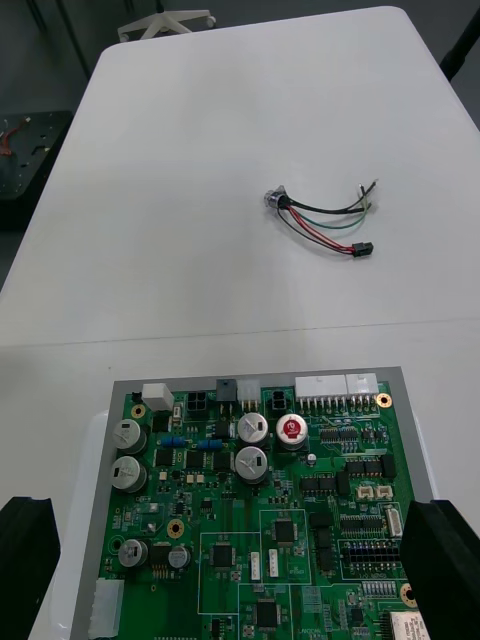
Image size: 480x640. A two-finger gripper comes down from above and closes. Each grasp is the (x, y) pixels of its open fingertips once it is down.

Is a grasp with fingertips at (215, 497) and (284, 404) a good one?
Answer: No

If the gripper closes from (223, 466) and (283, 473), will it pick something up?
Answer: Yes

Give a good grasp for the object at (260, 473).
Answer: [[250, 504], [253, 403]]

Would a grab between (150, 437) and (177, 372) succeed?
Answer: Yes

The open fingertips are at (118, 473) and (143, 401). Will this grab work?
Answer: No

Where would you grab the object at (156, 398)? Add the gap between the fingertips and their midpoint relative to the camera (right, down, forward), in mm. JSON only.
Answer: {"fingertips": [[143, 434], [175, 372]], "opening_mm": 45, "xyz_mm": [-49, 53, 257]}

